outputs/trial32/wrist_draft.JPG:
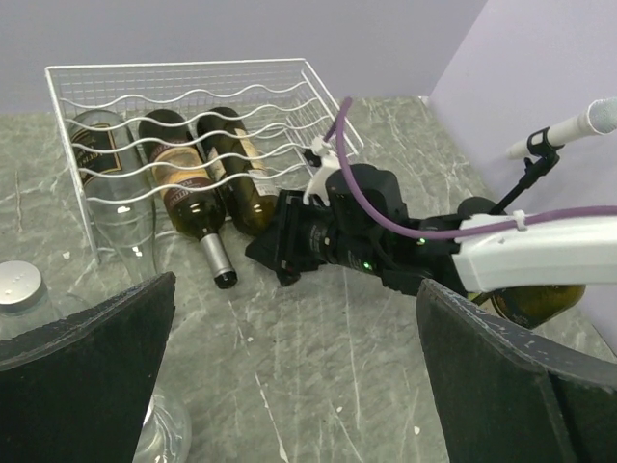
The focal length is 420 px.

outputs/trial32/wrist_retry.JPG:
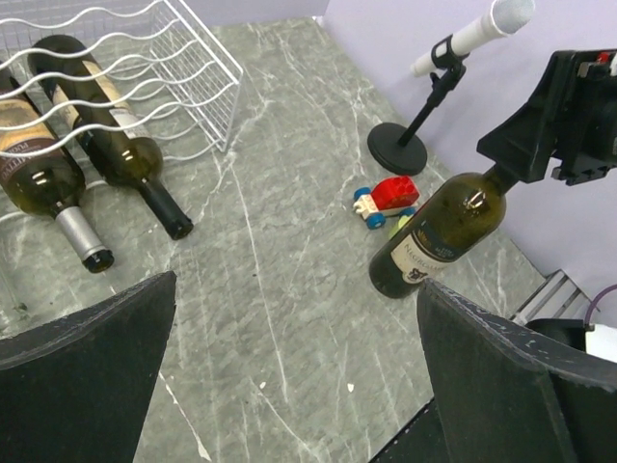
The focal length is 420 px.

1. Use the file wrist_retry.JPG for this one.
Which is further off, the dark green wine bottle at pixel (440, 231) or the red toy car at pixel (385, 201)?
the red toy car
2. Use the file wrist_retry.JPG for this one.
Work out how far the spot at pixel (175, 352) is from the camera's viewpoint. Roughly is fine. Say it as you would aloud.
four hundred forty-seven millimetres
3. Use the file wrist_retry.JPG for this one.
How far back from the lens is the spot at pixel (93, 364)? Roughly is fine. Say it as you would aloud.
ninety-two millimetres
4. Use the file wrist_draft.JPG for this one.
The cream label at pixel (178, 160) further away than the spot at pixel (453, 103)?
nope
